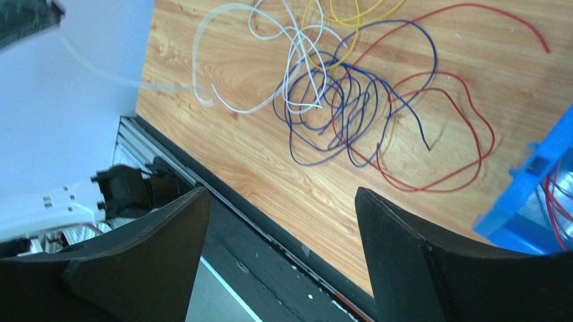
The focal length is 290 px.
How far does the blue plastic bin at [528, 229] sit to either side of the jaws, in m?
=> Around 0.196 m to the right.
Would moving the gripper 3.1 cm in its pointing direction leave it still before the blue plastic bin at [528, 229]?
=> no
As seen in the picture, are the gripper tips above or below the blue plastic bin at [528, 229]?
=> The gripper tips appear above the blue plastic bin at [528, 229] in the picture.
